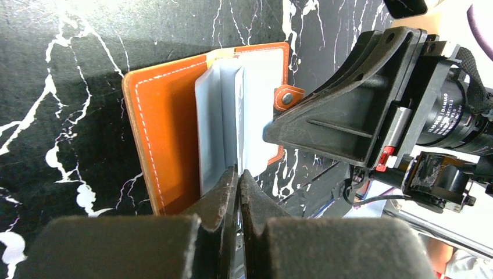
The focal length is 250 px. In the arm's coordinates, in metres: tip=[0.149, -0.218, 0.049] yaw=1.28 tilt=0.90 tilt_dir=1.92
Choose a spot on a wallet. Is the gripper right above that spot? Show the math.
Wallet: at (204, 99)
Spot straight below the gripper: (199, 153)
Gap right in the image ≈ -0.014 m
Gap up in the image ≈ 0.045 m
Image right, in the arm's axes = (cos(yaw), sin(yaw)) = (cos(1.28), sin(1.28)) = (0.287, 0.958)
Image up, in the arm's axes = (-sin(yaw), cos(yaw)) = (-0.958, 0.287)
Move = gap right × image right + gap up × image up = -0.014 × (0.287, 0.958) + 0.045 × (-0.958, 0.287) = (-0.047, 0.000) m
New position = tip + move = (0.149, -0.218) + (-0.047, 0.000) = (0.102, -0.218) m
Distance to move = √((-0.047)² + 0.000²) = 0.047 m
Lined up (within 0.02 m)? 0.047 ≥ 0.02, so no
